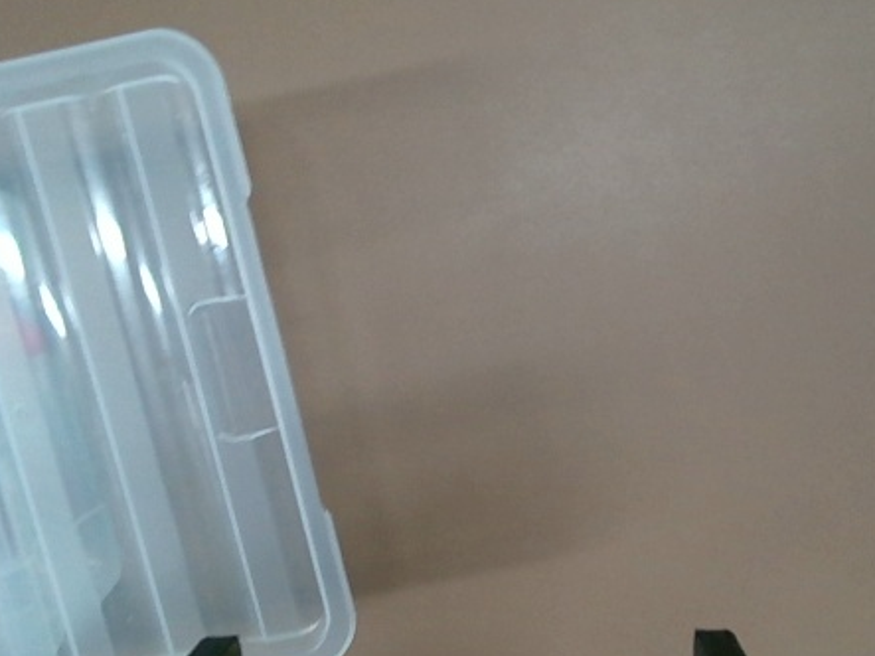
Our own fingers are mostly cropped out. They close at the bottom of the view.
Looking at this photo, what's the depth of the lid at (103, 388)? No need to be exact. ~19 in
From the jaws, how far left or right is the lid at (103, 388)? No need to be exact. left: 10 in
